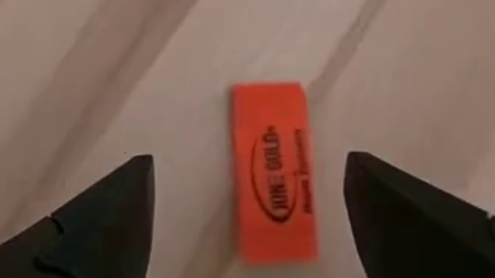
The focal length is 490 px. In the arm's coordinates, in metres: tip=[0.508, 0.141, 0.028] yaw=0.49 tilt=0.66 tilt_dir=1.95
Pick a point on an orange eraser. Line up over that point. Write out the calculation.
Orange eraser: at (271, 173)
Going straight down, the gripper lands at: (234, 182)
Gap right in the picture ≈ 0.010 m
Gap up in the picture ≈ 0.002 m
Picture right, in the arm's axes = (cos(yaw), sin(yaw)) = (cos(0.49), sin(0.49)) = (0.882, 0.471)
Picture up, in the arm's axes = (-sin(yaw), cos(yaw)) = (-0.471, 0.882)
Move = gap right × picture right + gap up × picture up = 0.010 × (0.882, 0.471) + 0.002 × (-0.471, 0.882) = (0.008, 0.006) m
Goal = tip + move = (0.508, 0.141) + (0.008, 0.006) = (0.516, 0.147) m
Length of the move = √(0.008² + 0.006²) = 0.010 m
Lined up to begin with (within 0.02 m)? 0.010 < 0.02, so yes
